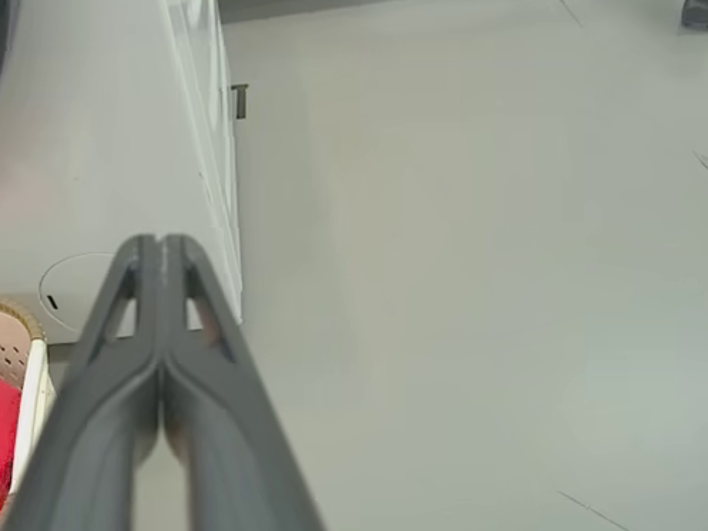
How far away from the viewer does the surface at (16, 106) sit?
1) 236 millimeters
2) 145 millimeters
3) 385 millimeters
3)
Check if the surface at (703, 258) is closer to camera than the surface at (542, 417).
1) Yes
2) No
2)
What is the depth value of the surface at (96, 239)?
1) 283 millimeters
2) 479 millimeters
2)
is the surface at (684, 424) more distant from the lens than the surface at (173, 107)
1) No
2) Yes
2)
